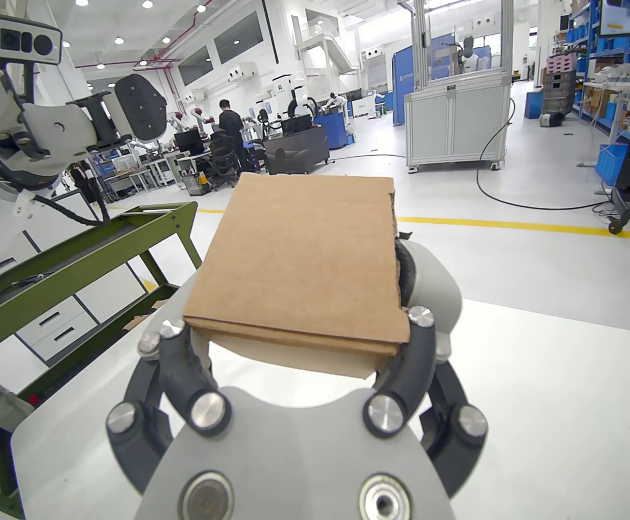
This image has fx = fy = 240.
1. What depth does the camera see the surface at (538, 468) at? Reply in plain English.
The camera is separated from the surface at (538, 468) by 20 cm.
2. Can you tell how far the surface at (456, 30) is from the camera? Reply in plain English.
The surface at (456, 30) is at a depth of 255 cm.
3. The surface at (87, 330) further away than the surface at (154, 301)?
Yes
4. What distance is there between the surface at (87, 330) and the surface at (489, 187)? Reply in plain English.
The surface at (489, 187) lies at a distance from the surface at (87, 330) of about 351 cm.
5. depth check: the surface at (489, 187) vs the surface at (202, 176), which is farther
Reply in plain English.
Of the surface at (489, 187) and the surface at (202, 176), the more remote from the camera is the surface at (202, 176).
6. distance from camera to the surface at (498, 194)? Reply in plain English.
The camera is separated from the surface at (498, 194) by 193 cm.
7. Distance from the surface at (498, 194) to the surface at (538, 468)? Reply in plain English.
As the crow flies, the surface at (538, 468) to the surface at (498, 194) is 235 cm.
